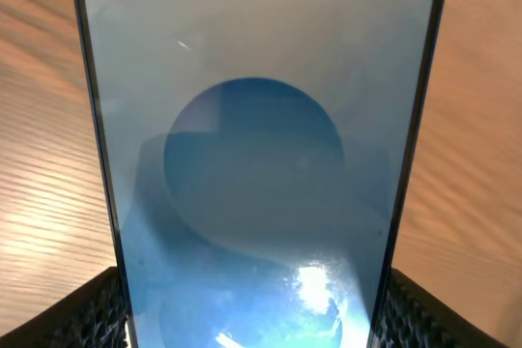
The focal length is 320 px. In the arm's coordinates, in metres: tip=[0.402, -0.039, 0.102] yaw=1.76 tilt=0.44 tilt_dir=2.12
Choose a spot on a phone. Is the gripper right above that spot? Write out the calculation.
Phone: pixel (257, 95)
Going straight down, the gripper lands at: (253, 285)
Offset right in the image ≈ 0.000 m
Offset up in the image ≈ 0.056 m
Image right, in the arm's axes = (cos(yaw), sin(yaw)) = (cos(1.76), sin(1.76)) = (-0.188, 0.982)
Image up, in the arm's axes = (-sin(yaw), cos(yaw)) = (-0.982, -0.188)
Move = offset right × image right + offset up × image up = 0.000 × (-0.188, 0.982) + 0.056 × (-0.982, -0.188) = (-0.055, -0.011) m
Goal = tip + move = (0.402, -0.039) + (-0.055, -0.011) = (0.347, -0.050) m
Length of the move = √((-0.055)² + (-0.011)²) = 0.056 m
Lined up (within 0.02 m)? 0.056 ≥ 0.02, so no
